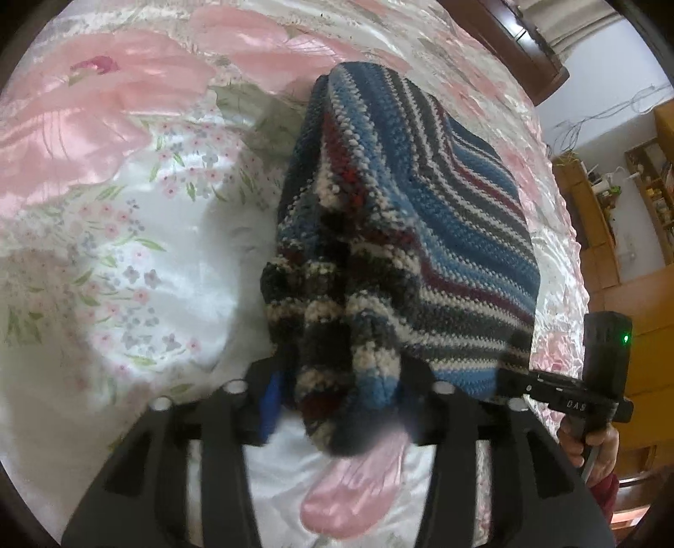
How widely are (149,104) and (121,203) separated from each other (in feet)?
0.24

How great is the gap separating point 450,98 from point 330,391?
1.743ft

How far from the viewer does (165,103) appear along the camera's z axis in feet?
0.34

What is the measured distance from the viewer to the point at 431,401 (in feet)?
0.24

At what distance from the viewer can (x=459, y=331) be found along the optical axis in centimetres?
14.8

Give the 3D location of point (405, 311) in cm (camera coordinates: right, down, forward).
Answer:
(2.6, 1.3, 9.6)

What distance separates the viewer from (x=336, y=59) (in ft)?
0.67

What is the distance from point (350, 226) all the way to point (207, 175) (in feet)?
0.26

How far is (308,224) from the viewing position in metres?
0.12

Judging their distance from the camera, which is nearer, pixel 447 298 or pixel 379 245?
pixel 379 245

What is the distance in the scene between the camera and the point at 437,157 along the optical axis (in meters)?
0.15

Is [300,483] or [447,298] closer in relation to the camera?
[300,483]

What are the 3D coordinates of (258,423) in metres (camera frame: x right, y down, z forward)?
(-0.024, 0.043, 0.066)

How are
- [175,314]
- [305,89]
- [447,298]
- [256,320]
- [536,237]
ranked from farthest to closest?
1. [536,237]
2. [305,89]
3. [447,298]
4. [256,320]
5. [175,314]

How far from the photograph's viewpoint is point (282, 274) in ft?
0.38

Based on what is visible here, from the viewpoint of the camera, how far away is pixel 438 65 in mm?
416

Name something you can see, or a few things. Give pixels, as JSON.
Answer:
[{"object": "folded knit sweater", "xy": [421, 210]}, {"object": "dark headboard", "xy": [513, 42]}]

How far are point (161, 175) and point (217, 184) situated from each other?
0.101 feet
